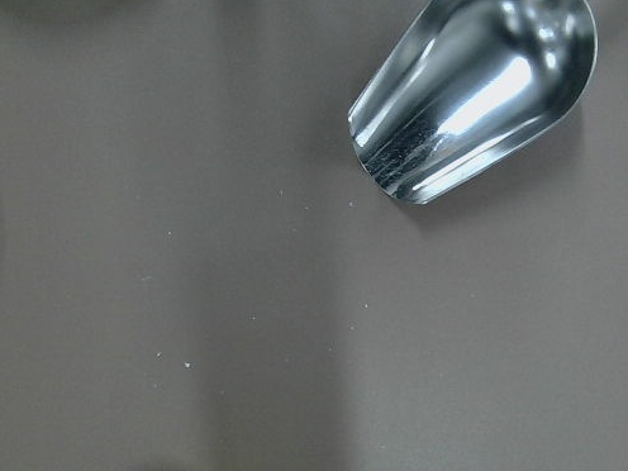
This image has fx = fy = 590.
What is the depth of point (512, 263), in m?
0.350
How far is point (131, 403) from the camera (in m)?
0.367
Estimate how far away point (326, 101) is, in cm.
35.8
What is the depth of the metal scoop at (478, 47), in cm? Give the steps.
Actual span ≈ 9.5 cm
Edges: (429, 4), (561, 118)
Span in pixels = √((561 - 429)² + (118 - 4)²) = 174 px
Distance from the camera = focal length · actual span / span in pixels = 590 · 9.5 / 174 = 32.2 cm
